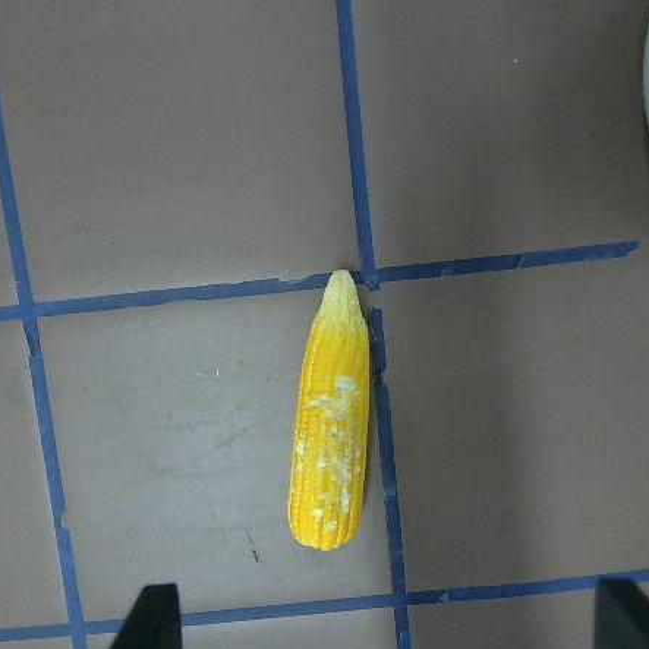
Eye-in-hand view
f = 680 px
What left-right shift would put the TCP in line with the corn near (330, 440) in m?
Left by 0.012 m.
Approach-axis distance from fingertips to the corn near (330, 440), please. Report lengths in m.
0.280 m.
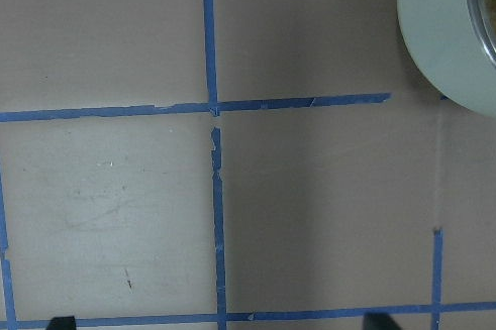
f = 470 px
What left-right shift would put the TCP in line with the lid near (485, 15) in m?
Right by 0.216 m.
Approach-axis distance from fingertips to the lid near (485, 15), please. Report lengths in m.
0.203 m.
